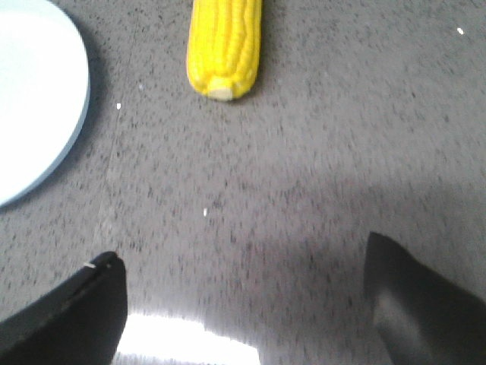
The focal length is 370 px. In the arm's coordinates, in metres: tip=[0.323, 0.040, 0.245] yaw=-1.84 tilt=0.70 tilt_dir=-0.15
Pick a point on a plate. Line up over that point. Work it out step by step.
Plate: pixel (44, 74)
Going straight down, the gripper lands at: (270, 289)
Error right in the image ≈ -0.171 m
Error up in the image ≈ 0.168 m
Image right, in the arm's axes = (cos(yaw), sin(yaw)) = (cos(-1.84), sin(-1.84)) = (-0.266, -0.964)
Image up, in the arm's axes = (-sin(yaw), cos(yaw)) = (0.964, -0.266)
Move = error right × image right + error up × image up = -0.171 × (-0.266, -0.964) + 0.168 × (0.964, -0.266) = (0.207, 0.120) m
Goal = tip + move = (0.323, 0.040) + (0.207, 0.120) = (0.530, 0.160) m
Length of the move = √(0.207² + 0.120²) = 0.239 m
Lined up before moving (within 0.02 m)? 0.239 ≥ 0.02, so no
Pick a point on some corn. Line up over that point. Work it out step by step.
Corn: pixel (223, 45)
Going straight down, the gripper lands at: (270, 289)
Error right in the image ≈ -0.022 m
Error up in the image ≈ 0.152 m
Image right, in the arm's axes = (cos(yaw), sin(yaw)) = (cos(-1.84), sin(-1.84)) = (-0.266, -0.964)
Image up, in the arm's axes = (-sin(yaw), cos(yaw)) = (0.964, -0.266)
Move = error right × image right + error up × image up = -0.022 × (-0.266, -0.964) + 0.152 × (0.964, -0.266) = (0.152, -0.019) m
Goal = tip + move = (0.323, 0.040) + (0.152, -0.019) = (0.475, 0.021) m
Length of the move = √(0.152² + (-0.019)²) = 0.153 m
Lined up before moving (within 0.02 m)? 0.153 ≥ 0.02, so no
